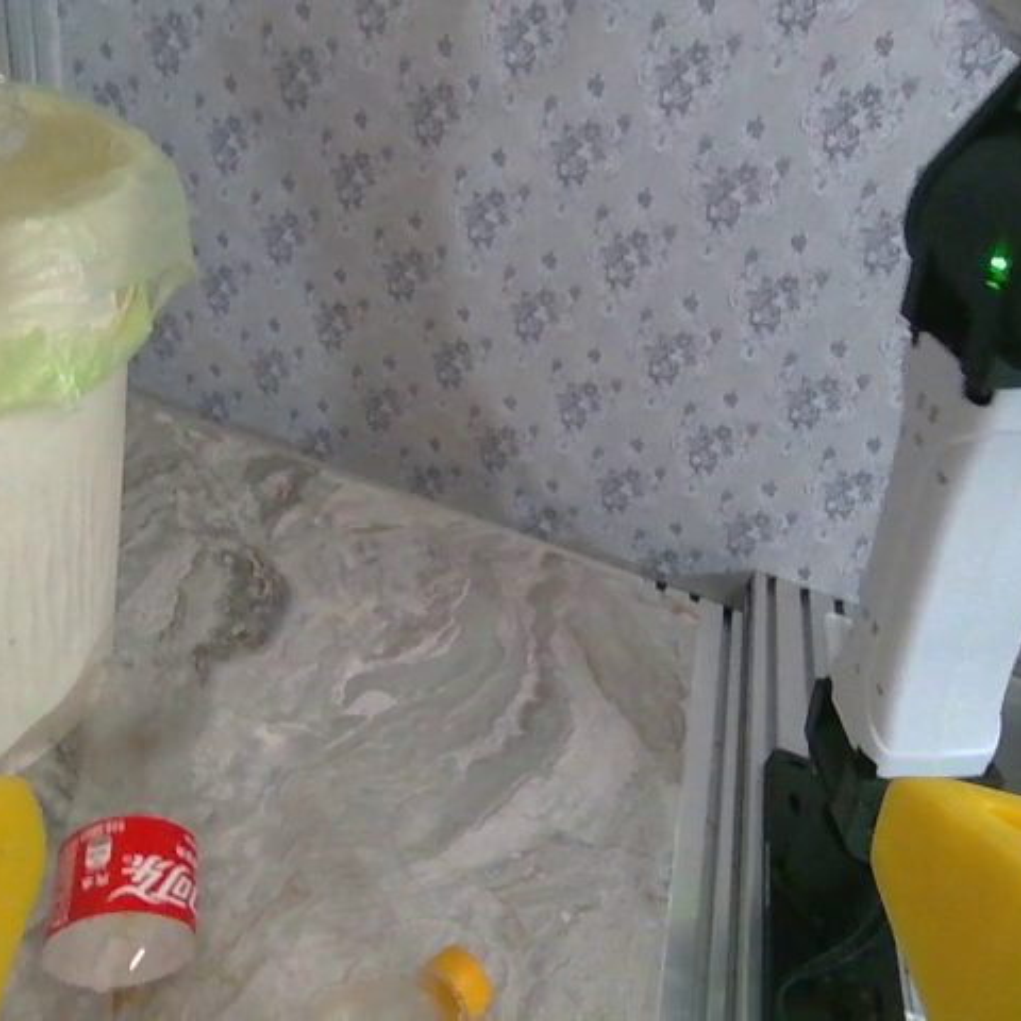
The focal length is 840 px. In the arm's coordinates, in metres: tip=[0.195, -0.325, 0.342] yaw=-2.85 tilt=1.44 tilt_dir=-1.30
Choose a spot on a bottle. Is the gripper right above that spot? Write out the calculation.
Bottle: pixel (441, 983)
Spot straight below the gripper: below the picture
Gap right in the picture ~ 0.045 m
Gap up in the picture ~ 0.132 m
Picture right, in the arm's axes = (cos(yaw), sin(yaw)) = (cos(-2.85), sin(-2.85)) = (-0.958, -0.287)
Picture up, in the arm's axes = (-sin(yaw), cos(yaw)) = (0.287, -0.958)
Move = gap right * picture right + gap up * picture up = 0.045 * (-0.958, -0.287) + 0.132 * (0.287, -0.958) = (-0.005, -0.139) m
New position = tip + move = (0.195, -0.325) + (-0.005, -0.139) = (0.190, -0.464) m
Length of the move = sqrt((-0.005)**2 + (-0.139)**2) = 0.139 m
Lined up (within 0.02 m)? 0.139 >= 0.02, so no
